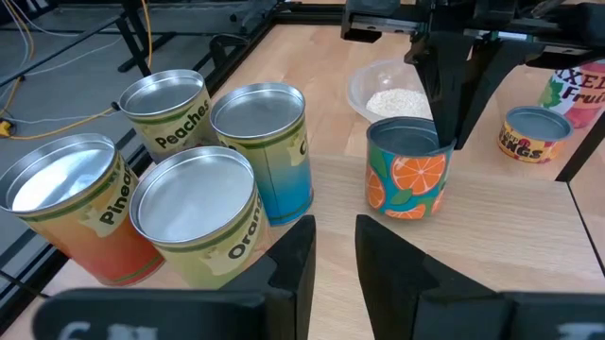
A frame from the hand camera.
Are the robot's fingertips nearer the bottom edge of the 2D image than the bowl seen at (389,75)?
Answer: Yes.
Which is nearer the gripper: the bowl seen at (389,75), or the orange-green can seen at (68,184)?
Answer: The orange-green can.
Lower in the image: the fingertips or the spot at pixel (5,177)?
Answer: The fingertips.
